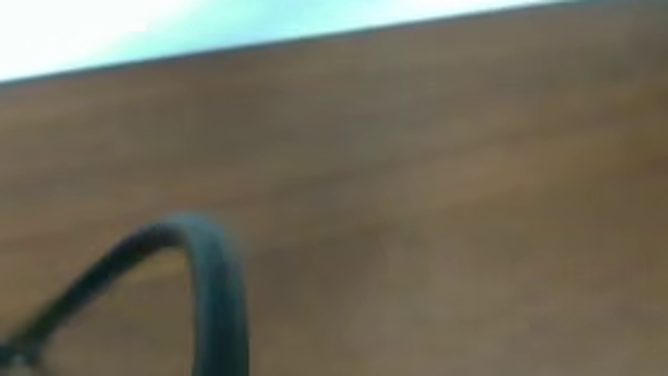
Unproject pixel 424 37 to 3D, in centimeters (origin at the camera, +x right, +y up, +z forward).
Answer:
(6.7, 11.6, 62.4)

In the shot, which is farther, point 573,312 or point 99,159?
point 573,312

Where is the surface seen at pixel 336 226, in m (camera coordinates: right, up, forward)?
(0.000, -0.026, 0.520)

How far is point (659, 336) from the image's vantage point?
0.57 m

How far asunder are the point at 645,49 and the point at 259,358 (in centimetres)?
44.8

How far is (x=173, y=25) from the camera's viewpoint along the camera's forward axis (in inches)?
19.86

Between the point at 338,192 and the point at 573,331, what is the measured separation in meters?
0.19

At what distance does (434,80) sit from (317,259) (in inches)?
7.29

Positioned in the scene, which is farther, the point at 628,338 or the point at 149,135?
the point at 628,338

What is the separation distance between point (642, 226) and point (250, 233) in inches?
12.08

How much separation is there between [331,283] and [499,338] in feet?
0.39

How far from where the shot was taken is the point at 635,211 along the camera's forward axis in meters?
0.62

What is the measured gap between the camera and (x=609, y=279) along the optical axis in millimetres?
582

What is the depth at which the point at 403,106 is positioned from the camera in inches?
23.05

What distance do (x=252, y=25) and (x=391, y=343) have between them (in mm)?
234

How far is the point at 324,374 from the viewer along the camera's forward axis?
0.47m

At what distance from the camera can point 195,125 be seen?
0.52 m

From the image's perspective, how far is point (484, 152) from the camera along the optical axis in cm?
59.4

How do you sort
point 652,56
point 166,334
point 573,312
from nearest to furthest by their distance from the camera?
point 166,334
point 573,312
point 652,56

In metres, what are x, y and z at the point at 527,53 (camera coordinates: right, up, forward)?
(0.151, 0.106, 0.655)

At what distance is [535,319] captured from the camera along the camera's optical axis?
1.783 ft

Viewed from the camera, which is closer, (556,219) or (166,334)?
(166,334)

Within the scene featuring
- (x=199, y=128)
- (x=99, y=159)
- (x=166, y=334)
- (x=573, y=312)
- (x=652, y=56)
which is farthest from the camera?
(x=652, y=56)
